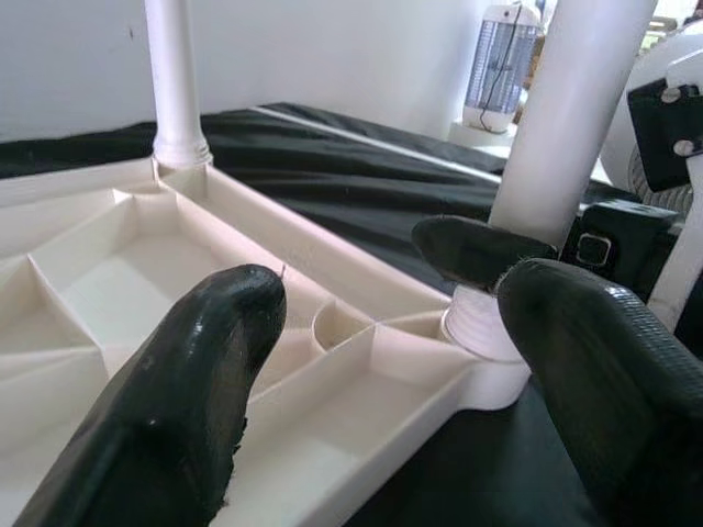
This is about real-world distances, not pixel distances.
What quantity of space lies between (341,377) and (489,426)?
0.09m

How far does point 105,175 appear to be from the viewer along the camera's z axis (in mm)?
383

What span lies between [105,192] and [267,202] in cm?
12.9

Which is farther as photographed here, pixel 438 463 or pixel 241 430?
pixel 438 463

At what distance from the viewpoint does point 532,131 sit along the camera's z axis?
0.644ft

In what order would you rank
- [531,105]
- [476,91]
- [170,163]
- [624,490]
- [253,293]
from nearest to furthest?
[624,490] < [253,293] < [531,105] < [170,163] < [476,91]

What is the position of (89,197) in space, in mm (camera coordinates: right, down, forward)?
(-209, -54, 347)

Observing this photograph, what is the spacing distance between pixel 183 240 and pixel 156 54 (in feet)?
0.53

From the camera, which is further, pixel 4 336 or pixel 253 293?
pixel 4 336

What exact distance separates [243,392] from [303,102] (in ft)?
2.87

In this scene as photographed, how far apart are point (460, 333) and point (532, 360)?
0.15 metres

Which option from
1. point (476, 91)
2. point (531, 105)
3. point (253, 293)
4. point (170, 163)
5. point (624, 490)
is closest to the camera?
point (624, 490)

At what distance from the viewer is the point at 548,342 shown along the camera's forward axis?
3.18 inches

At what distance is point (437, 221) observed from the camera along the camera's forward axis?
0.700 feet

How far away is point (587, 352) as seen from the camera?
0.230ft

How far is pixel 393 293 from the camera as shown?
0.29m

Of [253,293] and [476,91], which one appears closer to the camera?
[253,293]

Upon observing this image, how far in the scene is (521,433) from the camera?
252mm

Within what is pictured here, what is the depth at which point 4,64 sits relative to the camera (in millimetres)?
471

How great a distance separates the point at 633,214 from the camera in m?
0.19

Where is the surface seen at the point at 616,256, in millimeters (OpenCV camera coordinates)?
(115, -4, 193)

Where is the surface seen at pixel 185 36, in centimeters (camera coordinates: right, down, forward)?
(-14.2, -19.2, 36.9)

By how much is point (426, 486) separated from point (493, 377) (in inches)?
2.62
